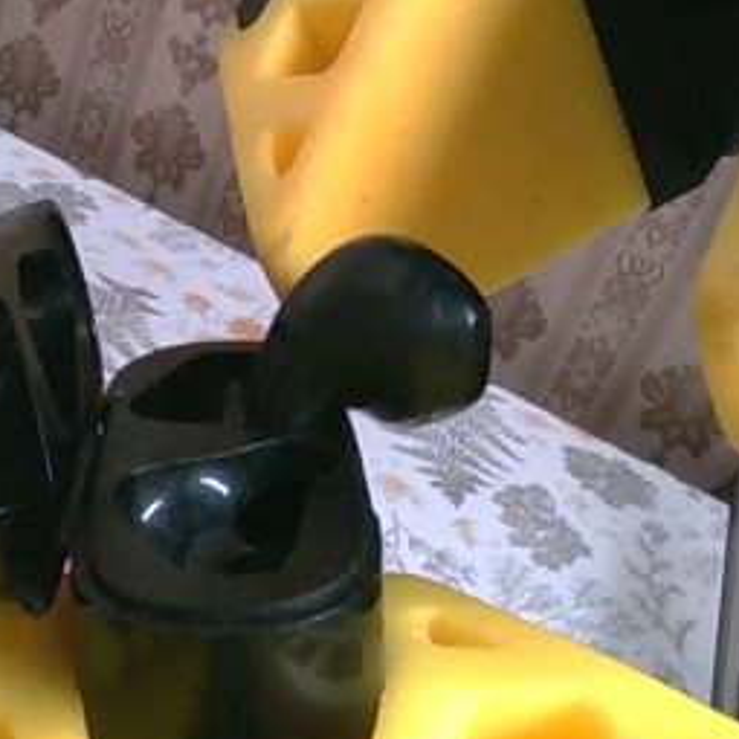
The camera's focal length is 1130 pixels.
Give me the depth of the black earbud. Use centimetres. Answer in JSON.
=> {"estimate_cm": 8.5}
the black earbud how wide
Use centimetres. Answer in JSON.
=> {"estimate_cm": 1.7}
